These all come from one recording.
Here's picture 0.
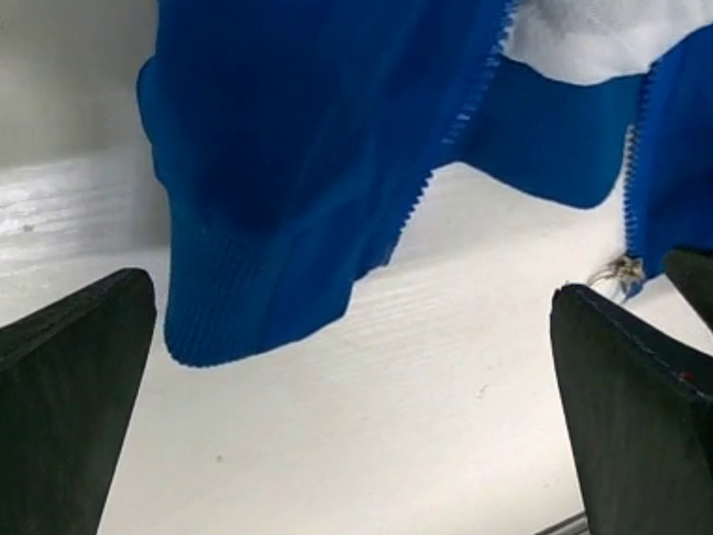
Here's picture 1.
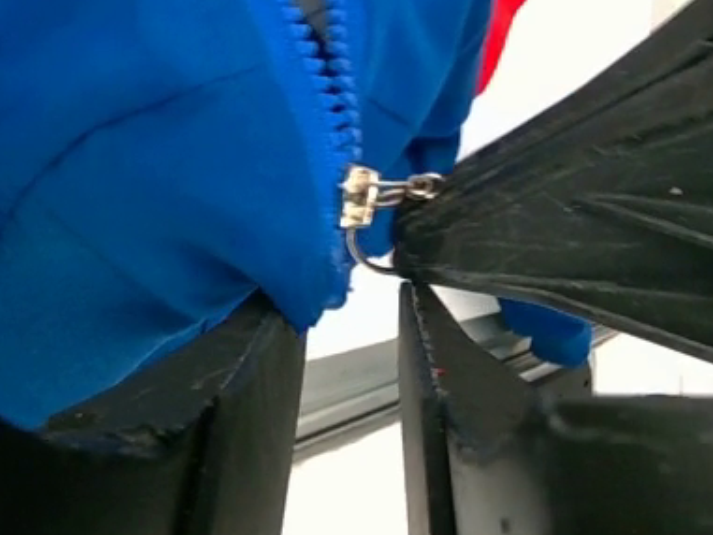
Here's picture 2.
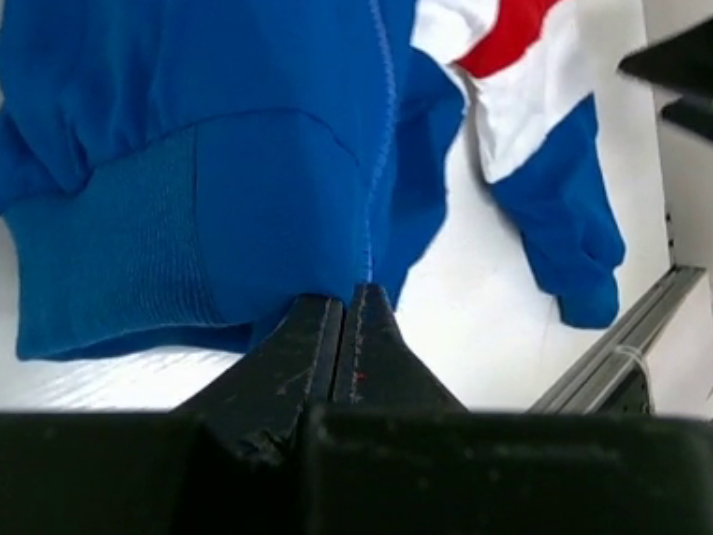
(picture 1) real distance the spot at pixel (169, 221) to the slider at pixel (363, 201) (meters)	0.04
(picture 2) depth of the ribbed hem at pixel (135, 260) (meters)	0.18
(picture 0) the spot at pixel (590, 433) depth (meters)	0.12
